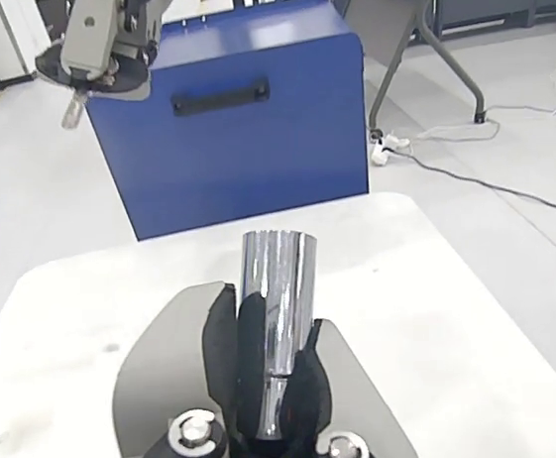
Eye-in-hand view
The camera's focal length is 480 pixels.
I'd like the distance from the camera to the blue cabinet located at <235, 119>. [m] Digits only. 0.744
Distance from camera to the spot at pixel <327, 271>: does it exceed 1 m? No
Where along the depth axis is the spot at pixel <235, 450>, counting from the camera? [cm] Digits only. 9.6
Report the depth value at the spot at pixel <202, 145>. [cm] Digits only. 75.9
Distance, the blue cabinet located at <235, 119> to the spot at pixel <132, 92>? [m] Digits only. 0.475
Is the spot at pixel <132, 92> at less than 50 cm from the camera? Yes
